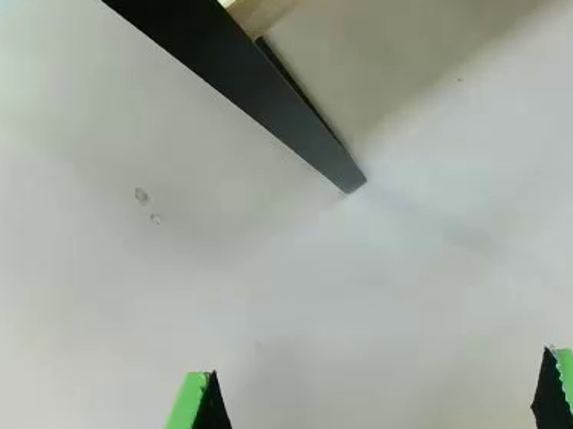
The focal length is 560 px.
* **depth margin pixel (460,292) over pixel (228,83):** 117 millimetres.
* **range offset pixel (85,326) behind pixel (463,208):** 39 millimetres.
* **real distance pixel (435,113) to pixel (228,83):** 150 millimetres.
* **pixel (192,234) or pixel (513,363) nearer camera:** Pixel (513,363).
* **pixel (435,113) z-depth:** 236 millimetres.
